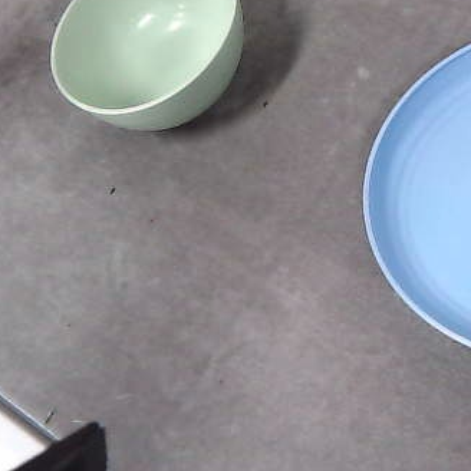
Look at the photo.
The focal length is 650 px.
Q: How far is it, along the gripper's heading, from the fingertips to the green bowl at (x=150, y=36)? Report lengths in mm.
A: 416
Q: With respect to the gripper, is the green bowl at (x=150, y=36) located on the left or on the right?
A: left
